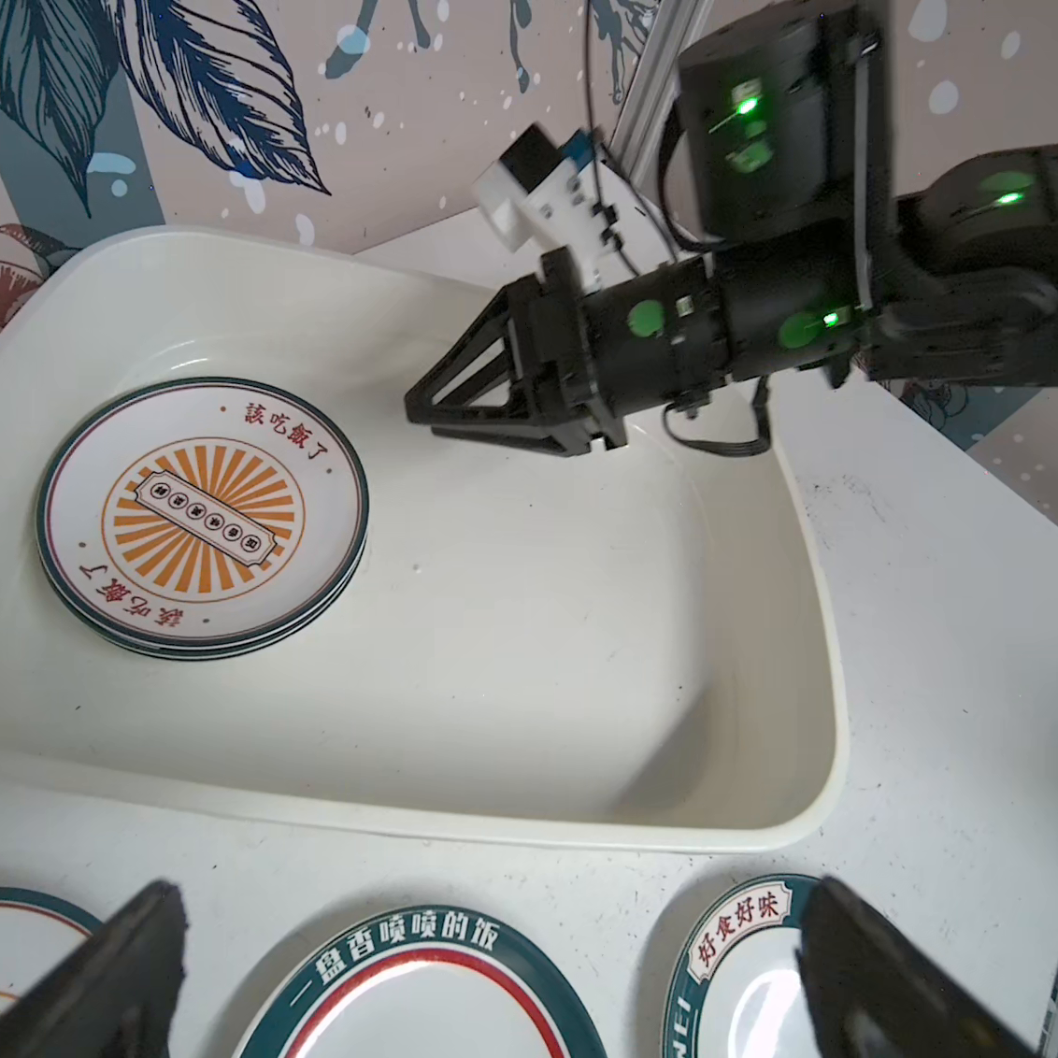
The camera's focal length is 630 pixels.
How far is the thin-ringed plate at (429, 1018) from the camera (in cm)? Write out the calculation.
True span ~ 15.0 cm
Edge pixels: (259, 1013), (586, 1013)
Span in the image = 586 - 259 = 327 px
Depth = focal length * true span / span in the image = 630 * 15.0 / 327 = 28.9 cm
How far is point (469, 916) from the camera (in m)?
0.31
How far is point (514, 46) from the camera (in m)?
0.57
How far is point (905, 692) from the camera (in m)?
0.46
